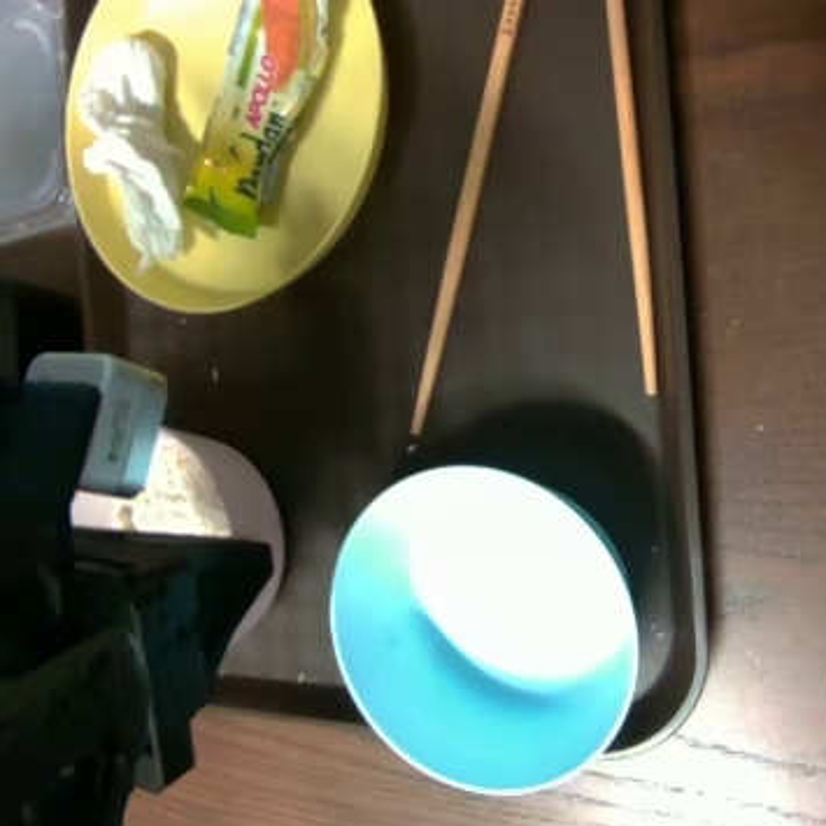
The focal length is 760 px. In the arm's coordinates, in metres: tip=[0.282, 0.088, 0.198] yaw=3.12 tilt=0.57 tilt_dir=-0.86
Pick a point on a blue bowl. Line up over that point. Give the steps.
Blue bowl: at (480, 608)
Going straight down, the gripper lands at: (693, 505)
Error right in the image ≈ -0.086 m
Error up in the image ≈ -0.049 m
Image right, in the arm's axes = (cos(yaw), sin(yaw)) = (cos(3.12), sin(3.12)) = (-1.000, 0.022)
Image up, in the arm's axes = (-sin(yaw), cos(yaw)) = (-0.022, -1.000)
Move = error right · image right + error up · image up = -0.086 · (-1.000, 0.022) + (-0.049) · (-0.022, -1.000) = (0.087, 0.047) m
Goal = tip + move = (0.282, 0.088) + (0.087, 0.047) = (0.369, 0.135) m
Distance to move = √(0.087² + 0.047²) = 0.099 m
Lined up to begin with (within 0.02 m)? 0.099 ≥ 0.02, so no
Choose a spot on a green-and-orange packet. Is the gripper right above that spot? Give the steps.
Green-and-orange packet: at (280, 45)
Going straight down, the gripper lands at: (693, 505)
Error right in the image ≈ -0.180 m
Error up in the image ≈ 0.196 m
Image right, in the arm's axes = (cos(yaw), sin(yaw)) = (cos(3.12), sin(3.12)) = (-1.000, 0.022)
Image up, in the arm's axes = (-sin(yaw), cos(yaw)) = (-0.022, -1.000)
Move = error right · image right + error up · image up = -0.180 · (-1.000, 0.022) + 0.196 · (-0.022, -1.000) = (0.176, -0.200) m
Goal = tip + move = (0.282, 0.088) + (0.176, -0.200) = (0.458, -0.112) m
Distance to move = √(0.176² + (-0.200)²) = 0.266 m
Lined up (within 0.02 m)? 0.266 ≥ 0.02, so no
